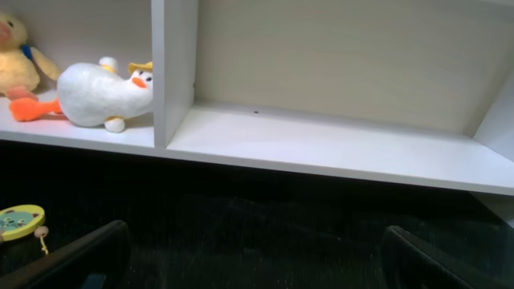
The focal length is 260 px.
<question>Which side of the yellow duck at <20, 79> would you tap to send it away from the middle of the picture, left or right?</question>
<answer>right</answer>
<question>Starting at the yellow duck at <20, 79> and applying the offset to the plush duck at <102, 99> twice, on which side of the plush duck at <102, 99> do you land, left or right?</question>
<answer>right</answer>
<question>To extend this photo's scene beyond the gripper, continuing away from the plush duck at <102, 99>, should I add canvas on the left or right edge?</question>
<answer>right</answer>
